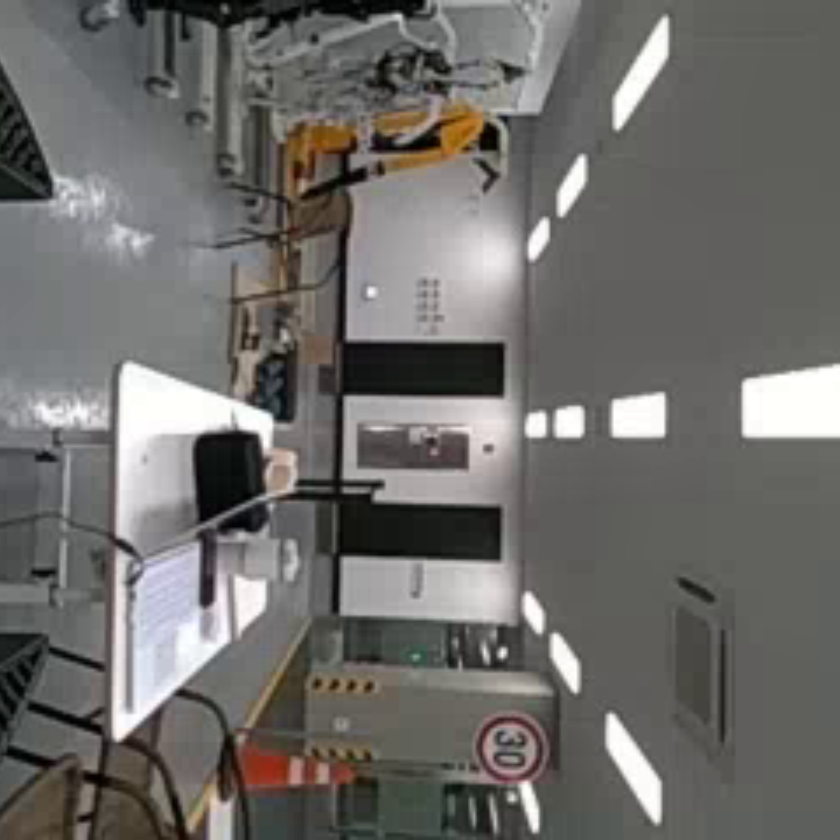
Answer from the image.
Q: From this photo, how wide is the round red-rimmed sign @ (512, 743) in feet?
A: 1.4 feet
